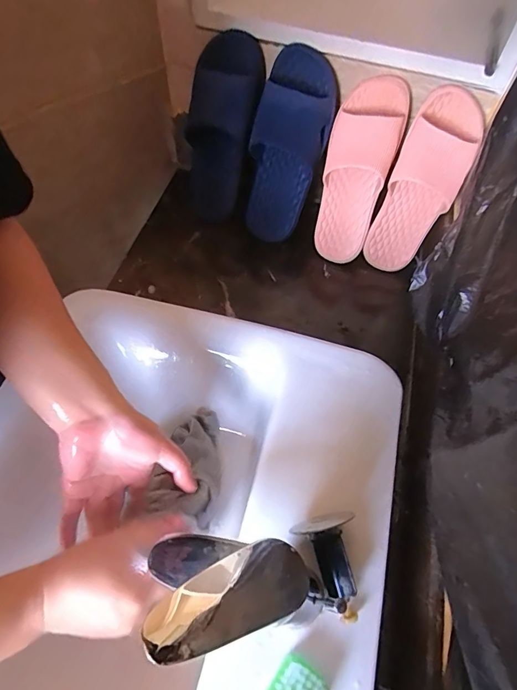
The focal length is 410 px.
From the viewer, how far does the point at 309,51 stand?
0.581 metres

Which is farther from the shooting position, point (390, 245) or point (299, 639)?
point (390, 245)

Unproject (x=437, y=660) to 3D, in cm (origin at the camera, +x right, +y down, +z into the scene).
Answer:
(15.1, 26.6, 34.4)

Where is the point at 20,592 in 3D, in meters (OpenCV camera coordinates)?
(-0.184, 0.192, 0.316)

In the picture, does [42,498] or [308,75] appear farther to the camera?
[308,75]

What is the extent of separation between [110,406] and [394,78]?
1.869 feet

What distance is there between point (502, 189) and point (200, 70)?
1.635ft

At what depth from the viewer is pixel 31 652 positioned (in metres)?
0.370

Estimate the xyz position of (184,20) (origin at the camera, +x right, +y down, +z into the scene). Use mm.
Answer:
(-108, -469, 591)

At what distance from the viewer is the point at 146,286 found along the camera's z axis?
0.664 m

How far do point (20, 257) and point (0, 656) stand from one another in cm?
31.2

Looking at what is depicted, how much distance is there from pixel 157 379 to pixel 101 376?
0.151 meters

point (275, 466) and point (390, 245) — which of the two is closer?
point (275, 466)

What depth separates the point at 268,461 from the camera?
1.410 ft

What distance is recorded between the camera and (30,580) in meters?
0.324

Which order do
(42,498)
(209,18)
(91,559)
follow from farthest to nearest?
(209,18) → (42,498) → (91,559)

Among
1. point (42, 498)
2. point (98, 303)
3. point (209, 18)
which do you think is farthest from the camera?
point (209, 18)

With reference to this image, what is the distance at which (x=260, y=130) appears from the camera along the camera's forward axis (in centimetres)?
59.4

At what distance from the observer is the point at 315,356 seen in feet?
1.565

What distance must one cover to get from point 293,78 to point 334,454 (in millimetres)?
525

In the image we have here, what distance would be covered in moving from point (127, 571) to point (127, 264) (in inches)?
18.98

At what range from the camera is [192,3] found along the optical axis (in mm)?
572

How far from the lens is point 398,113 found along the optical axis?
0.577m
